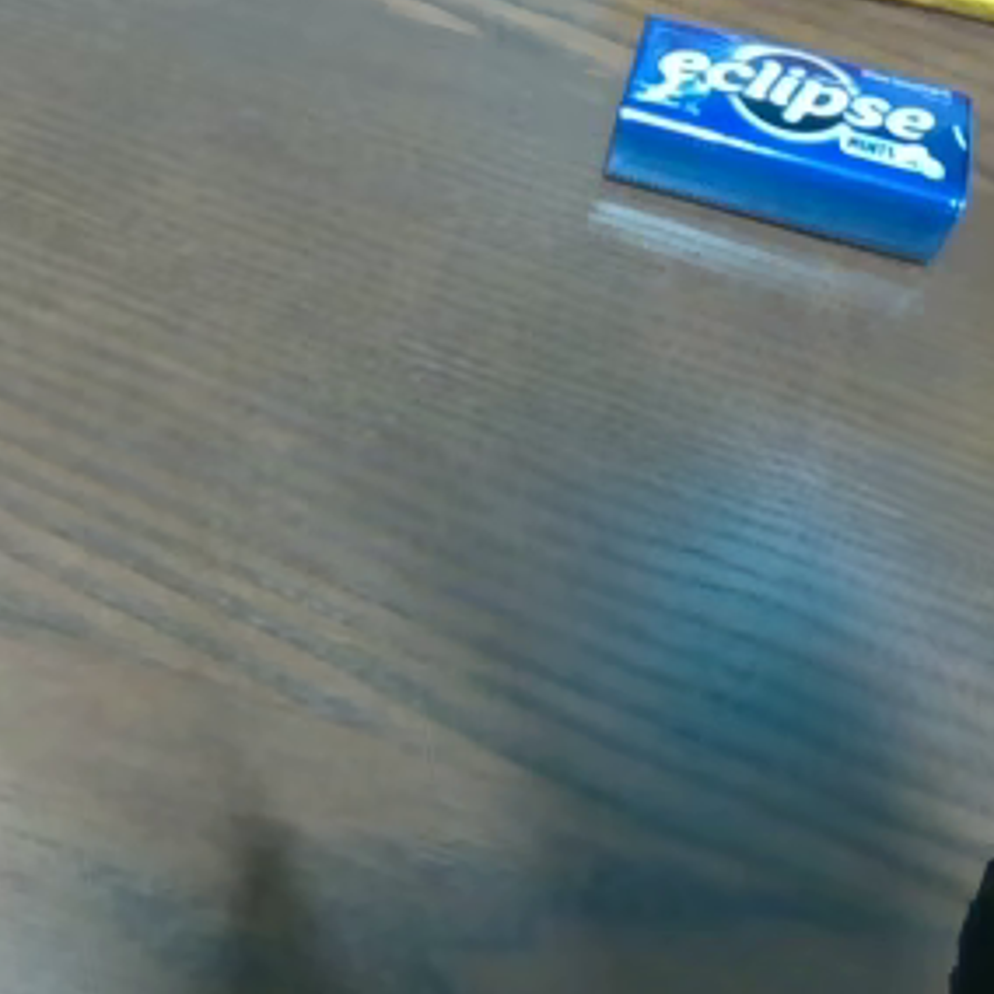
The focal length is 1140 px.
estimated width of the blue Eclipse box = 39 millimetres
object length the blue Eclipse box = 76 millimetres
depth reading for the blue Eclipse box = 243 millimetres
